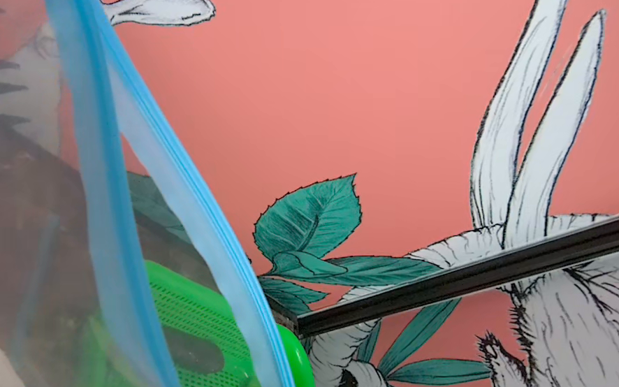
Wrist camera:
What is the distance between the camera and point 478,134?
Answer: roughly 64.4 centimeters
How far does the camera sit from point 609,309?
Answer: roughly 74.6 centimeters
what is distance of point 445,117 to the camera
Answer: roughly 61.7 centimeters
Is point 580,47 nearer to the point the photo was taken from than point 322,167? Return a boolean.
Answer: true
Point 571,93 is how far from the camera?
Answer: roughly 60.9 centimeters
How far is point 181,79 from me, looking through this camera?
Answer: roughly 53.7 centimeters
